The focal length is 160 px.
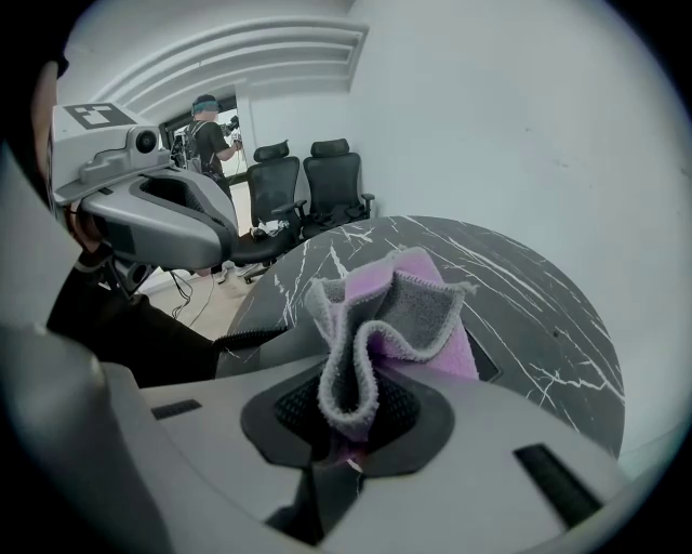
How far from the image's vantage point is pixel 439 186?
682 mm

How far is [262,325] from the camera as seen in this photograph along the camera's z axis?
0.735ft

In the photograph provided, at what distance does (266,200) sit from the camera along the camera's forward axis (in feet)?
3.955

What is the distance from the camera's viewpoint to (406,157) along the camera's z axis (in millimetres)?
831

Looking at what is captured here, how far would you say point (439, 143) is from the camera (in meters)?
0.585

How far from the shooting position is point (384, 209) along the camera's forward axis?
48.30 inches

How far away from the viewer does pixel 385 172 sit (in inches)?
42.37

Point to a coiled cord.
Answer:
(234, 340)

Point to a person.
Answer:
(205, 134)

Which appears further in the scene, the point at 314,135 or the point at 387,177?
the point at 314,135

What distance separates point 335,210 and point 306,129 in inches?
33.20

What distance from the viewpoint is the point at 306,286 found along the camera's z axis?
290 millimetres

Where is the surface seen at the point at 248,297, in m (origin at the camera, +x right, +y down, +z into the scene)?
(-0.188, 0.041, 0.275)

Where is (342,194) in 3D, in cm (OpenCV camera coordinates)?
(-6.1, -71.6, 136.1)

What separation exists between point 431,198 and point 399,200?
0.978 feet

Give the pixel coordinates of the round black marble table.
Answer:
(520, 291)

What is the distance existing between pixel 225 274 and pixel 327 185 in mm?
1423

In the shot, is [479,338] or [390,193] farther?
[390,193]

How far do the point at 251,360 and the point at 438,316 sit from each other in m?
0.216
